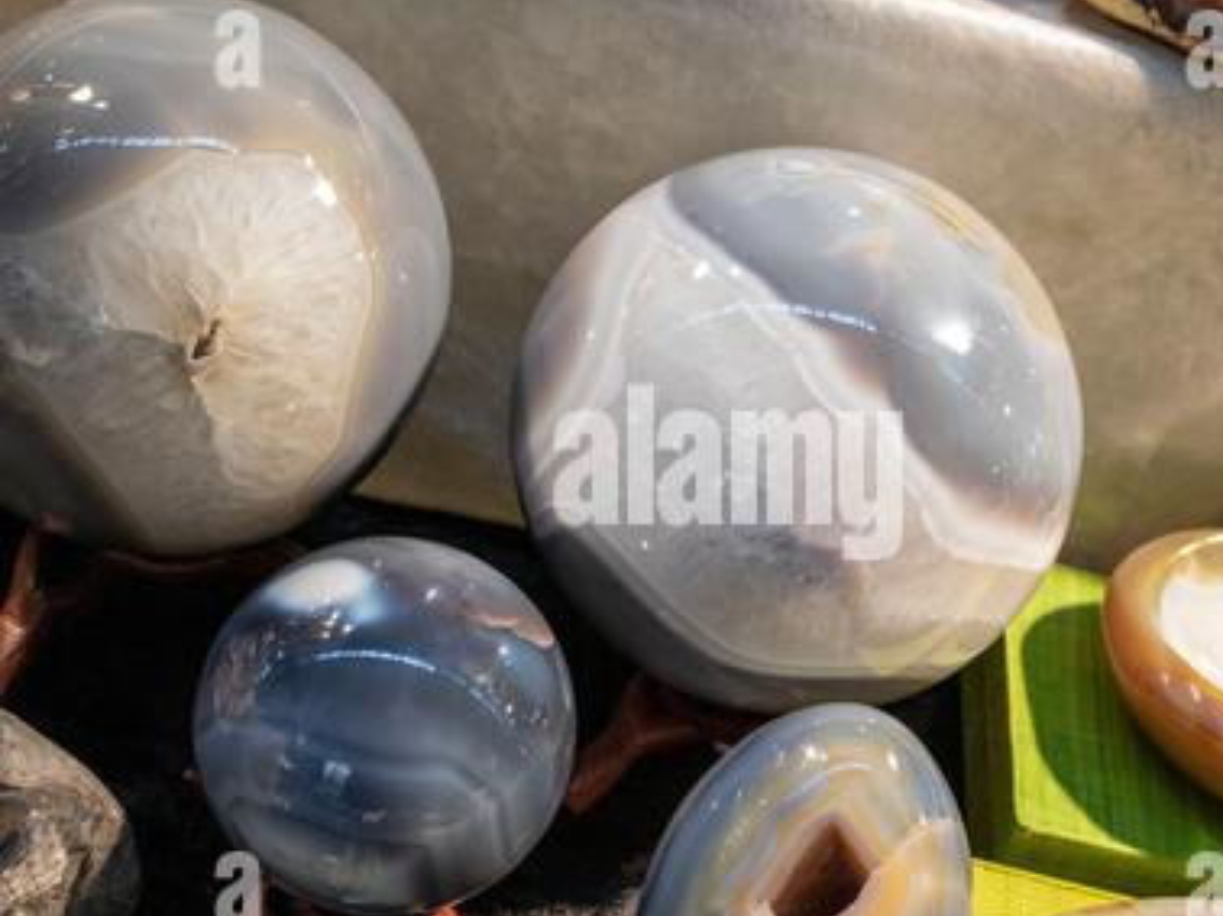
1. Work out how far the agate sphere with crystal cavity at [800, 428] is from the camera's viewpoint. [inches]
18.8 inches or so.
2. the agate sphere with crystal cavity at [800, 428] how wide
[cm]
Probably around 11.0 centimeters.
